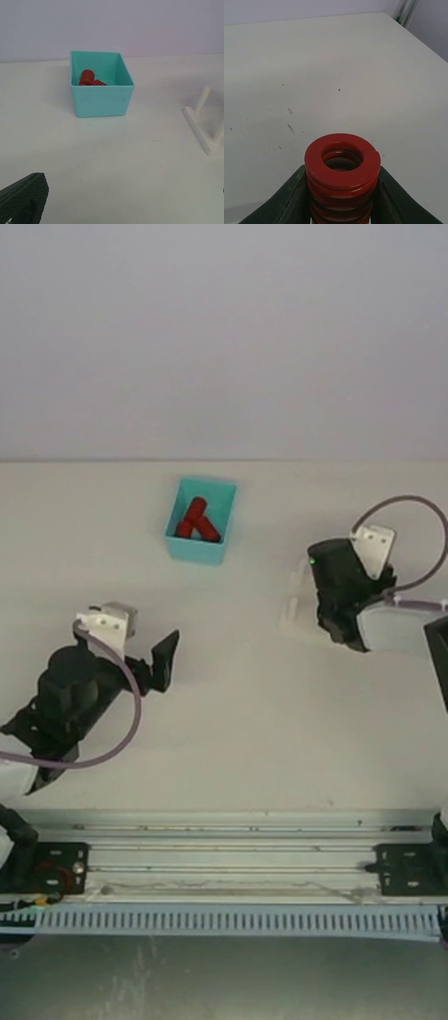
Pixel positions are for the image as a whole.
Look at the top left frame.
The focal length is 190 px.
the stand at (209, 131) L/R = right
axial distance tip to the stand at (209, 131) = 23.5 cm
